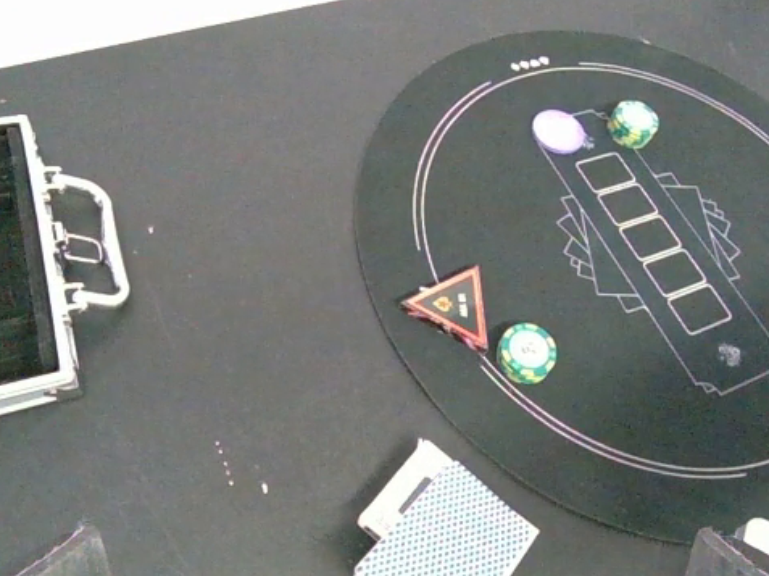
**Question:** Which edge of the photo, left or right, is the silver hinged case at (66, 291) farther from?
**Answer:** right

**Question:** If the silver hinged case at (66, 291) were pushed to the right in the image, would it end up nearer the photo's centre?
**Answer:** yes

